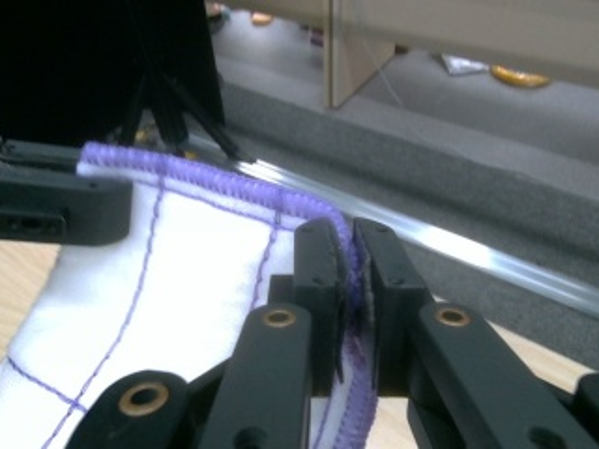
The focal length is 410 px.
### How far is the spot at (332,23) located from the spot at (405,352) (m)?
1.618 m

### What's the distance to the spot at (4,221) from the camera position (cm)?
12.2 cm

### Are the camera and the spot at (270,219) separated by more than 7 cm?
yes

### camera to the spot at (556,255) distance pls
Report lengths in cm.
117.5 cm

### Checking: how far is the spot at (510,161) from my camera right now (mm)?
1453 mm

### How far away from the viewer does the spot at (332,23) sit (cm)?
149.7 cm

